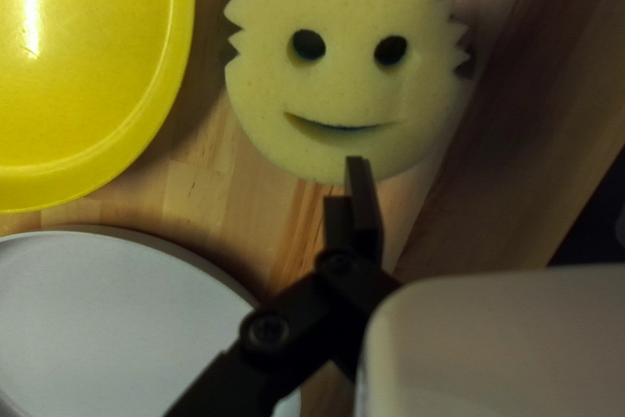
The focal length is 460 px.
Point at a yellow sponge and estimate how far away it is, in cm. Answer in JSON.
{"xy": [342, 81], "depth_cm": 18.2}
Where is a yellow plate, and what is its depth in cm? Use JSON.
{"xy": [47, 33], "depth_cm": 21.7}
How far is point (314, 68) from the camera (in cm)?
18.0
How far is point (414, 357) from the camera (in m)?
0.067
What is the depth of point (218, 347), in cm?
31.1
